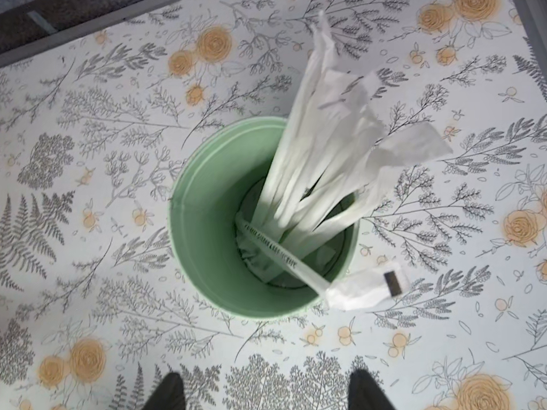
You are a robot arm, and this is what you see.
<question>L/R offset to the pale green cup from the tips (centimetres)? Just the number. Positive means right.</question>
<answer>-2.3</answer>
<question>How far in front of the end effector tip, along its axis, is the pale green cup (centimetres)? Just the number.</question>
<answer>15.8</answer>
